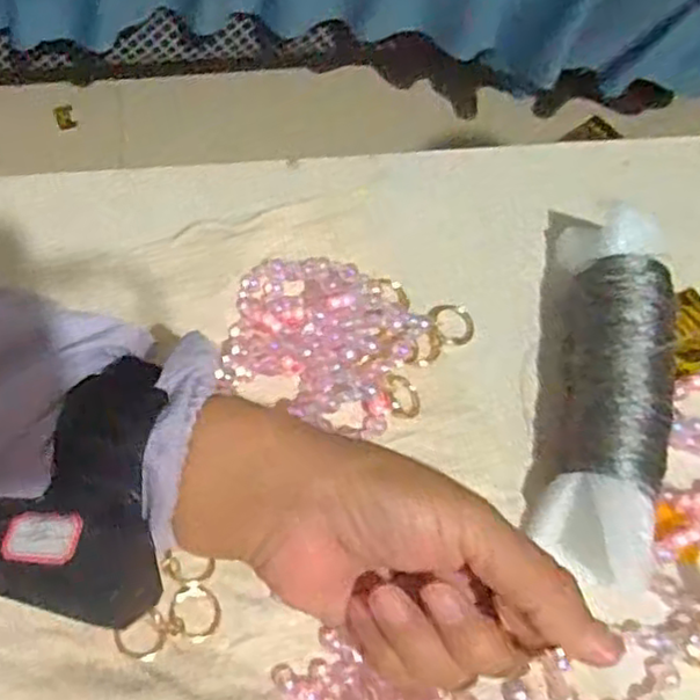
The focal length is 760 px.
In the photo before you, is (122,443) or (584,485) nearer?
(122,443)

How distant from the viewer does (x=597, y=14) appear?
0.974 m

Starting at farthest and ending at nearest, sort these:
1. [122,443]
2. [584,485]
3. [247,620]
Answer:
[584,485] > [247,620] > [122,443]

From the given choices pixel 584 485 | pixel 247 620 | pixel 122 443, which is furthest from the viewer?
pixel 584 485

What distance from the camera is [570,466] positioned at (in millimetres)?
376

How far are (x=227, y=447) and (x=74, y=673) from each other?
0.124 meters

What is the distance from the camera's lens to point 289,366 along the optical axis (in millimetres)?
363

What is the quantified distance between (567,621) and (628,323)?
16.5 cm

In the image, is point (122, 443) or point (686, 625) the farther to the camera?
point (686, 625)

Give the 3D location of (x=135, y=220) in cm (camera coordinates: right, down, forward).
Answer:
(-11.8, -7.0, 39.4)

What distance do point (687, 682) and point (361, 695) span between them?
0.144 metres

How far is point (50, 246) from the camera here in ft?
1.238

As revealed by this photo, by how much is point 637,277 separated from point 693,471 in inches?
3.84

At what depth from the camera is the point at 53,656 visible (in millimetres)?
297

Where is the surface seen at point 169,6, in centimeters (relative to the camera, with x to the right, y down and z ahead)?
(-22.4, -41.5, 89.4)

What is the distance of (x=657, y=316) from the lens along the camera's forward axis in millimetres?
398

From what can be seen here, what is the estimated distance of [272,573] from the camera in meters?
0.278

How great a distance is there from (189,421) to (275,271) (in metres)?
0.137

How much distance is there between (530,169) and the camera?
1.534ft

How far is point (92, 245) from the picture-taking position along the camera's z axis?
0.383 metres

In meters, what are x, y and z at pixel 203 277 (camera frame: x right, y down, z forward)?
(-0.078, -0.037, 0.384)

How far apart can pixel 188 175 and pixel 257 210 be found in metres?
0.045
